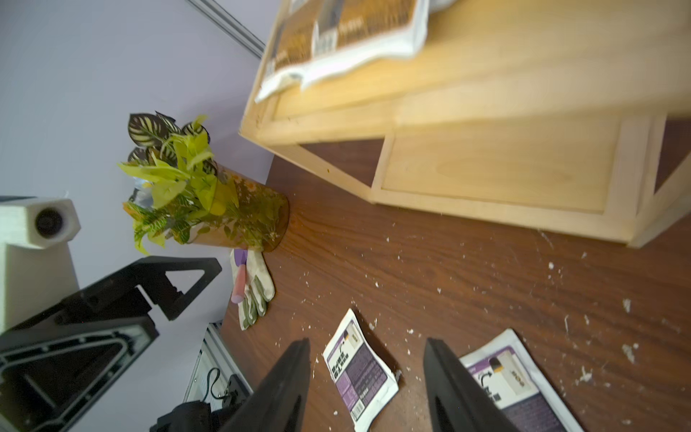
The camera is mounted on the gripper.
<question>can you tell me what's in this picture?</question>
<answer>a robot's gripper is over a dark wooden table with a pale wooden shelf, some white and purple packets, a leafy plant in an amber container and a pair of gloves, with part of a white robot arm at the left.</answer>
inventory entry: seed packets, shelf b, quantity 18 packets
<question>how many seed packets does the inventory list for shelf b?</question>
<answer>it lists 18 packets.</answer>
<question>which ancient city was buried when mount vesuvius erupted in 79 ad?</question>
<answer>pompeii was buried by that eruption, along with nearby herculaneum.</answer>
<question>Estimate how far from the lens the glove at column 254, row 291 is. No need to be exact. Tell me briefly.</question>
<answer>Approximately 58 cm.</answer>
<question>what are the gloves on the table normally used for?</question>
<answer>protecting your hands</answer>
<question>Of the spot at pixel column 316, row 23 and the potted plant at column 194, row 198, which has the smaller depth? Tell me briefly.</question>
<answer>The spot at pixel column 316, row 23 is nearer the lens.</answer>
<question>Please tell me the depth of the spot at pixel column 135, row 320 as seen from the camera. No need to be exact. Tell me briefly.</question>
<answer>I'd say 16 cm.</answer>
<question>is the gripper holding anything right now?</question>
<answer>no, it looks empty</answer>
